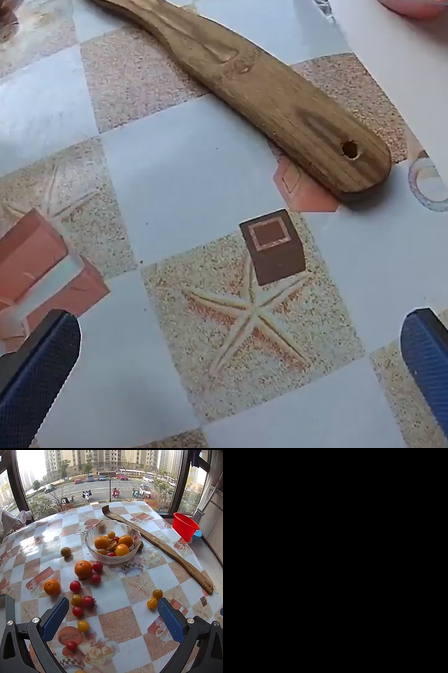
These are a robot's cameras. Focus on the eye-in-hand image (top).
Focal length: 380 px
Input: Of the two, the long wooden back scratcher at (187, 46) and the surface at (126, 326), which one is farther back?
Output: the long wooden back scratcher at (187, 46)
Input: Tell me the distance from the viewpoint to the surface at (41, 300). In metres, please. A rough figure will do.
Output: Looks like 0.14 metres.
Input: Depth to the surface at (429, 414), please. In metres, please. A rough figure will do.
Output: 0.12 metres, roughly.
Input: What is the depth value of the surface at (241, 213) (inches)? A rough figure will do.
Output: About 6 inches from the camera.
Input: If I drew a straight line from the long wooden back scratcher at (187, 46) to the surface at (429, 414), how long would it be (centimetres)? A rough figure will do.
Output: I'd say 19 centimetres.
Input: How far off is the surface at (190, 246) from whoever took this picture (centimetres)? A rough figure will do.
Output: Looks like 14 centimetres.
